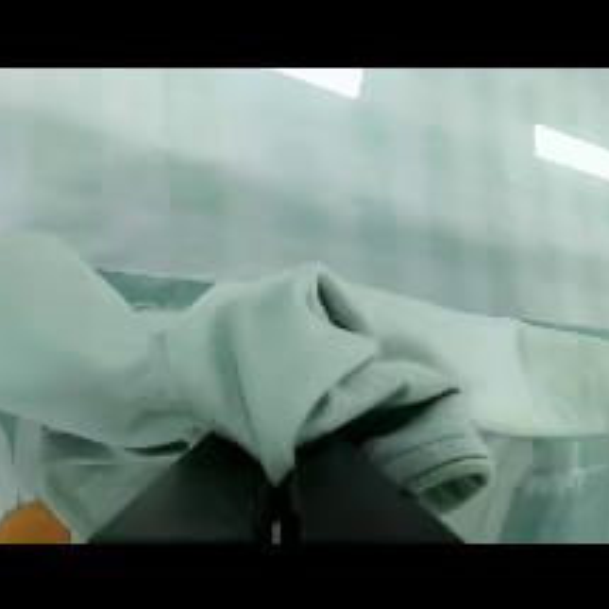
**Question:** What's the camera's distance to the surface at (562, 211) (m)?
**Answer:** 0.688

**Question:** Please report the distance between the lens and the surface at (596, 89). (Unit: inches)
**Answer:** 30.6

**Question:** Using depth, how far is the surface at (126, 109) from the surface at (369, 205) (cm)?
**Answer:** 19.5

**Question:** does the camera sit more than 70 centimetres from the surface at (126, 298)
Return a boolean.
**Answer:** False

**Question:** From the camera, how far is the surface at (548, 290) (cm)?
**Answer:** 64.5

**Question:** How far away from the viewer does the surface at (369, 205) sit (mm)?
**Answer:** 506

